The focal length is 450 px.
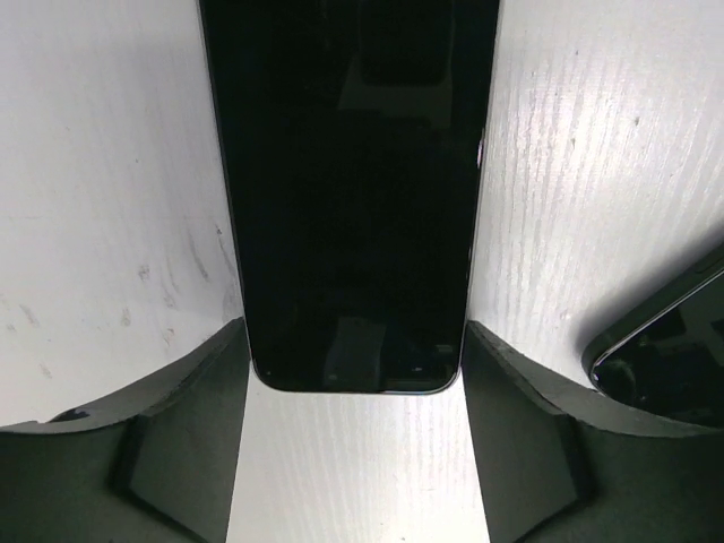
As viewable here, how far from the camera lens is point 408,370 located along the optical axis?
151 mm

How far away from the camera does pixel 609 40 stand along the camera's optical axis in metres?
0.11

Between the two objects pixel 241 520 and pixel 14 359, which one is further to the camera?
pixel 241 520

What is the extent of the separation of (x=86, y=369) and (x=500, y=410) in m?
0.16

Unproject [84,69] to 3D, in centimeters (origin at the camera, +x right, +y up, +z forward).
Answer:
(-7.6, 5.6, 11.8)

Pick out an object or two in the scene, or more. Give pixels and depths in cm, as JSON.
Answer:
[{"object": "table", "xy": [103, 170], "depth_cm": 13.2}, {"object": "phone", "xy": [352, 192], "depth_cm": 12.1}]

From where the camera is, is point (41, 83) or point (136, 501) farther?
point (41, 83)

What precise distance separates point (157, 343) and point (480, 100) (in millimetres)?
137

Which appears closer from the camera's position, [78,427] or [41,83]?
[78,427]

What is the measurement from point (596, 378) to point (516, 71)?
10.2 cm

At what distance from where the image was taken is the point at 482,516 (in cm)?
20.6

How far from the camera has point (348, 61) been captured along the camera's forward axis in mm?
105

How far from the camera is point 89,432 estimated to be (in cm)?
6.0

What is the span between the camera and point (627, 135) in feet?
0.39

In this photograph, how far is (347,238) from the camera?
12.8 centimetres

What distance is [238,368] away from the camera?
12.6 cm

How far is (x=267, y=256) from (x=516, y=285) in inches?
3.13

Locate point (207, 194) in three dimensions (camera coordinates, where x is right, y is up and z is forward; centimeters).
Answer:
(-4.8, 2.6, 13.4)
